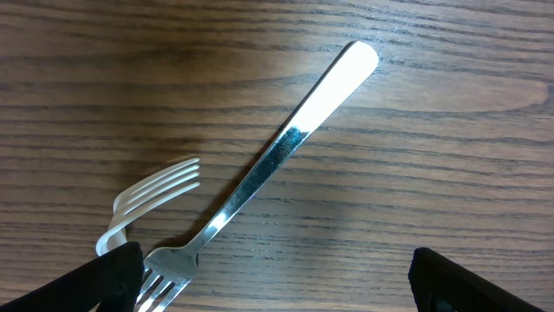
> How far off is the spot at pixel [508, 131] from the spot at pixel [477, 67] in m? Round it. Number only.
0.03
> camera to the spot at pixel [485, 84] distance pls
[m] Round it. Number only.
0.12
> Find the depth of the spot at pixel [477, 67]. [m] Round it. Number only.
0.11
